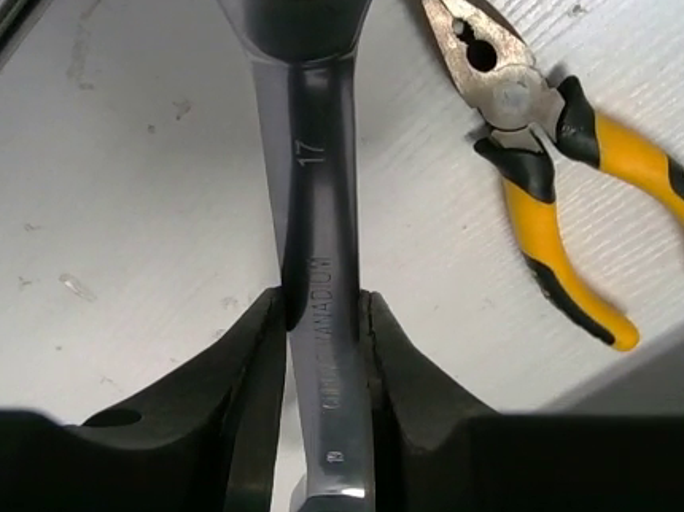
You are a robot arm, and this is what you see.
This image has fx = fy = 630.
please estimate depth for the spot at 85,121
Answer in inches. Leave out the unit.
7.2
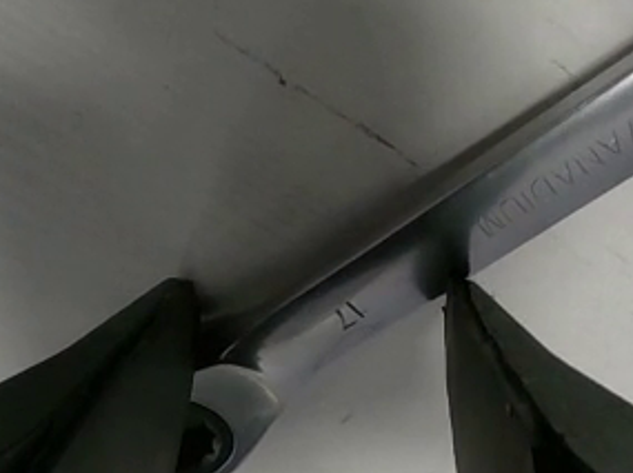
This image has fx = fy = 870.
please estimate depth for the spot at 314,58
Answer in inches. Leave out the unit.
4.9
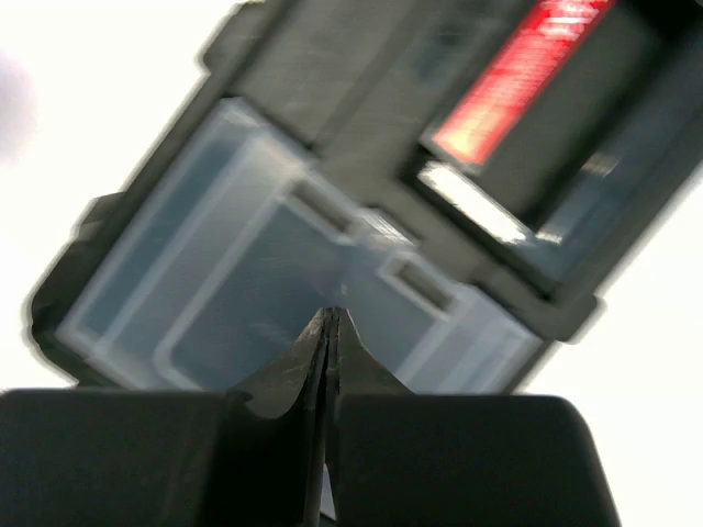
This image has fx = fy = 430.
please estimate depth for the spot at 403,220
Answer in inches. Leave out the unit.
5.9
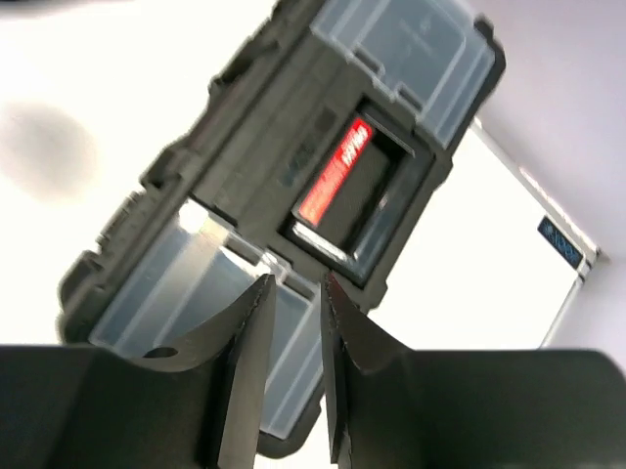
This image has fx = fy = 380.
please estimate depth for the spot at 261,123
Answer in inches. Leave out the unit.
10.2
